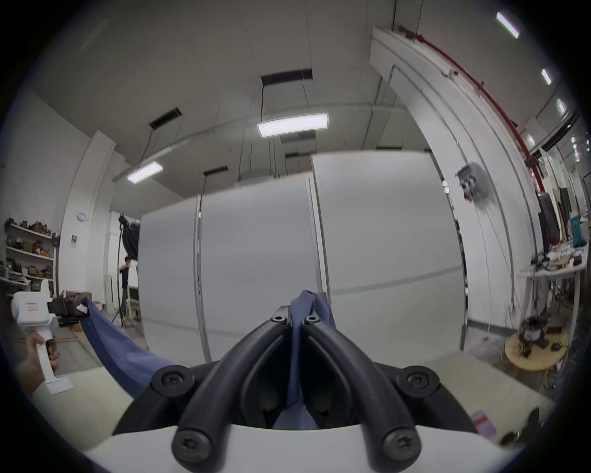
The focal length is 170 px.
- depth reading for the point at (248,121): 10.8 feet.
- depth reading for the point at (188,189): 24.7 feet.
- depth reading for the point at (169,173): 19.6 feet.
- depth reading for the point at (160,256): 4.6 feet.
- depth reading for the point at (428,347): 3.0 feet.
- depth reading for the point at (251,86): 10.4 feet.
